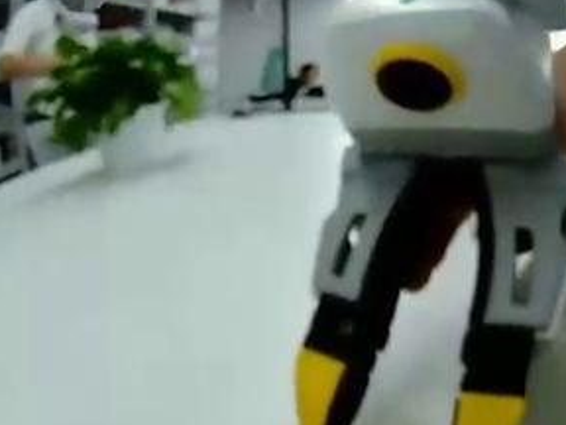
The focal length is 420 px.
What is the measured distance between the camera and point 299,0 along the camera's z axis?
4.879 m

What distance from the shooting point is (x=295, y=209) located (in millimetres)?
468

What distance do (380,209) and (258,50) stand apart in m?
5.071

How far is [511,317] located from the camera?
0.112 m

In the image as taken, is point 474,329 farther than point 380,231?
No

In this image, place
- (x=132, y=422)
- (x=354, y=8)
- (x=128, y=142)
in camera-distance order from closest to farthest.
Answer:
(x=354, y=8) → (x=132, y=422) → (x=128, y=142)

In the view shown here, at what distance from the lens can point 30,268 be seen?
37.8 cm

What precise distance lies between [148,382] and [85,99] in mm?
665

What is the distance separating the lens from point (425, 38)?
0.102 m

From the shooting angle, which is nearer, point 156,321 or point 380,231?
point 380,231

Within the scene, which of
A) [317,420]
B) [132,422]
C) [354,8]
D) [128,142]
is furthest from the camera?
[128,142]

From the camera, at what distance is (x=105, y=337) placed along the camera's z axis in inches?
9.64

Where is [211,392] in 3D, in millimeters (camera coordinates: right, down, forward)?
(-37, 86, 190)

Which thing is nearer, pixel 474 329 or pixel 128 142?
pixel 474 329

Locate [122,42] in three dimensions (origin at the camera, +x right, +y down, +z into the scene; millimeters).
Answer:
(-318, -343, 734)

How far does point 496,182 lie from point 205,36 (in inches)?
185.06

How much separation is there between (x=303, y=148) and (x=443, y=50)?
80.7 cm

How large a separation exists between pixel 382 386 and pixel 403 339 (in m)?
0.043

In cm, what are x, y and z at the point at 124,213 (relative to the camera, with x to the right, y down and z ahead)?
(-20.6, -0.6, 52.0)

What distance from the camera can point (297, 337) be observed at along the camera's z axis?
9.09 inches

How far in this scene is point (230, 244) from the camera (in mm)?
378

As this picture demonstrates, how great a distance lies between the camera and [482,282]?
12.6cm

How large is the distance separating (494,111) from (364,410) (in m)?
0.137
